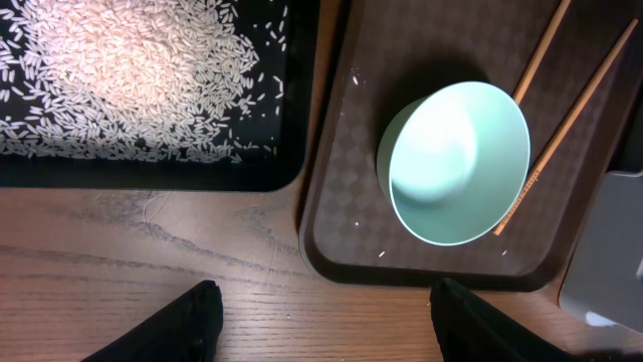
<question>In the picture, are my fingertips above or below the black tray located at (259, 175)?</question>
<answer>below</answer>
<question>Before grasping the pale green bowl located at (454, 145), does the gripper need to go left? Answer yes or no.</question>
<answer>no</answer>
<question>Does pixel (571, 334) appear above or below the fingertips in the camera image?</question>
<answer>below</answer>
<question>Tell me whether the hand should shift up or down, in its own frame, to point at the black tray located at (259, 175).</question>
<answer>down</answer>
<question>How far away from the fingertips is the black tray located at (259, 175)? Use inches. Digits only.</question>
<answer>5.5</answer>
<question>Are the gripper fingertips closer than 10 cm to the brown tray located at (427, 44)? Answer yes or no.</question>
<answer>no</answer>
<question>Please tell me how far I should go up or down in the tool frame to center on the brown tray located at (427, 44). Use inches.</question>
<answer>up by 2.2</answer>
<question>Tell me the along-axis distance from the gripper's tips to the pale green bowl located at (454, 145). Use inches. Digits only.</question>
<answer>7.3</answer>
